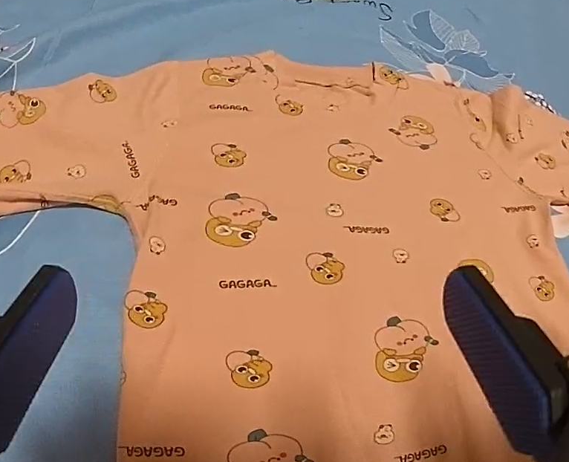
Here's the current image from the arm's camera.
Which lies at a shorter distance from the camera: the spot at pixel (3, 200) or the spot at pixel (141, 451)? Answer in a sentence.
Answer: Checking the spot at pixel (3, 200) against the spot at pixel (141, 451), the one with less depth is the spot at pixel (141, 451).
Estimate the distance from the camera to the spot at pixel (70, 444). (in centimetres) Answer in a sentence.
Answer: The distance between the lens and the spot at pixel (70, 444) is 20.4 cm.
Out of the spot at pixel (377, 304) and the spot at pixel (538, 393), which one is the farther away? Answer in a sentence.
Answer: Of the two, the spot at pixel (377, 304) and the spot at pixel (538, 393), the farther is the spot at pixel (377, 304).
